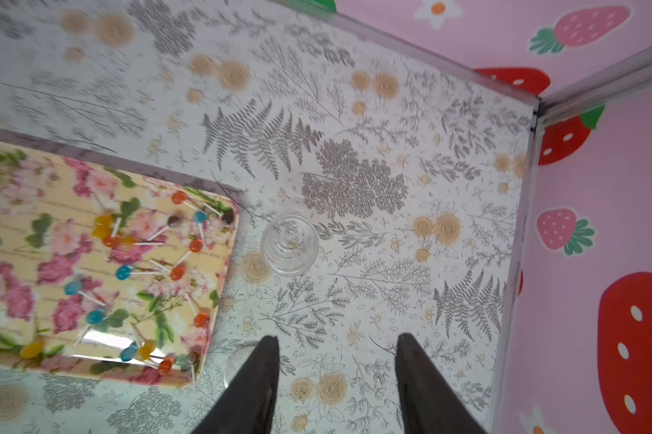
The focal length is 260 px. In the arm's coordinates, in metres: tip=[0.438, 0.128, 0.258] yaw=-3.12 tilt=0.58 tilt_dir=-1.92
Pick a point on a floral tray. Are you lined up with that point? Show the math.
Floral tray: pixel (40, 196)
Spot straight below the gripper: (291, 260)
Gap right in the image ≈ -0.286 m
Gap up in the image ≈ 0.072 m
Image right, in the arm's axes = (cos(yaw), sin(yaw)) = (cos(-3.12), sin(-3.12)) = (-1.000, -0.022)
Image up, in the arm's axes = (-sin(yaw), cos(yaw)) = (0.022, -1.000)
Move = gap right · image right + gap up · image up = -0.286 · (-1.000, -0.022) + 0.072 · (0.022, -1.000) = (0.288, -0.066) m
New position = tip + move = (0.438, 0.128) + (0.288, -0.066) = (0.726, 0.062) m
Length of the move = √(0.288² + (-0.066)²) = 0.295 m
Lined up (within 0.02 m)? 0.295 ≥ 0.02, so no
